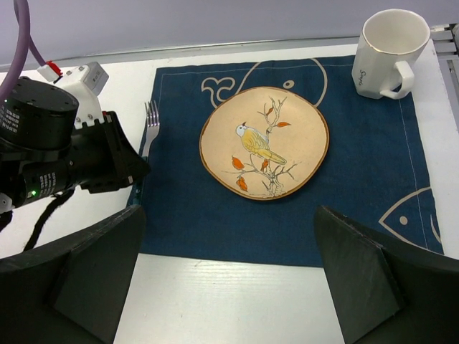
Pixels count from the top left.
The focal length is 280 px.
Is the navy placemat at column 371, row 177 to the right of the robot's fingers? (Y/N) Y
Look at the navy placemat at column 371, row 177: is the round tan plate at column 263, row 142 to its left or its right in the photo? left
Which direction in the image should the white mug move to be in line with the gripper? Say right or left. left
